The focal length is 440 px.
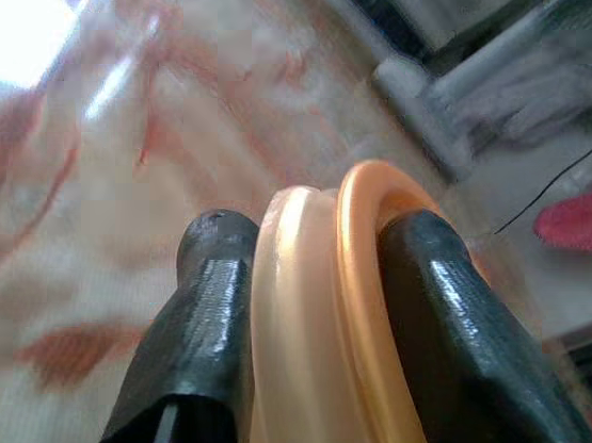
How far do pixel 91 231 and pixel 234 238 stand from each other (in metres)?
0.080

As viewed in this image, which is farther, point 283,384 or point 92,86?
point 92,86

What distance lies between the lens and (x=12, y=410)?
10.1 centimetres

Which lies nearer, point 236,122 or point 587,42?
point 236,122

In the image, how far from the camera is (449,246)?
77mm

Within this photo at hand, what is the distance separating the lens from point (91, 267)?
0.439 ft

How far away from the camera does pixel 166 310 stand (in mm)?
67

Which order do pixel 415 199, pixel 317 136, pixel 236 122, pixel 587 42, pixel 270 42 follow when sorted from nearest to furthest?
pixel 415 199, pixel 236 122, pixel 317 136, pixel 270 42, pixel 587 42

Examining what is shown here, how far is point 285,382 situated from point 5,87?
146mm

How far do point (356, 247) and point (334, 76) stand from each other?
0.487 meters

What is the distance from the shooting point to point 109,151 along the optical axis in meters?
0.167

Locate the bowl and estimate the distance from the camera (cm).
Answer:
(350, 314), 6.9 cm

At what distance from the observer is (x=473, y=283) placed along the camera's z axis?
2.68 inches

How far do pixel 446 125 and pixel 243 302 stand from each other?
678 mm

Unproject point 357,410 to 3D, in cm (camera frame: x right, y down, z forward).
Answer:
(0.9, 2.7, 6.3)

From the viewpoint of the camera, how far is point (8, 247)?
0.119 meters

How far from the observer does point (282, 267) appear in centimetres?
7.4

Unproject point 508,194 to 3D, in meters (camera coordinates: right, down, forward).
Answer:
(0.456, -0.058, 0.938)
